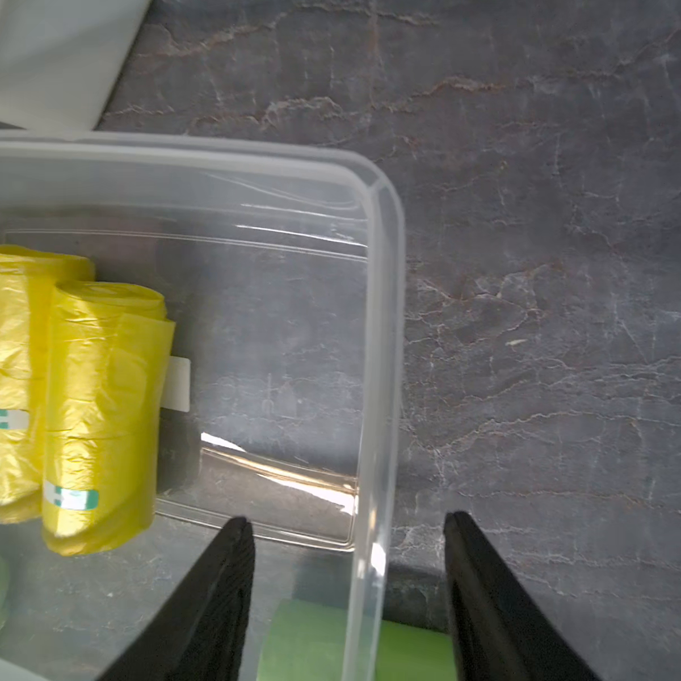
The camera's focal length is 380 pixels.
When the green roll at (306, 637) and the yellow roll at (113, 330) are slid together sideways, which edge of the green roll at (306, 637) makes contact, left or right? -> left
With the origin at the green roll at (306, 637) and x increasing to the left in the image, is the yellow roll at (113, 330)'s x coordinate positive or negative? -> positive
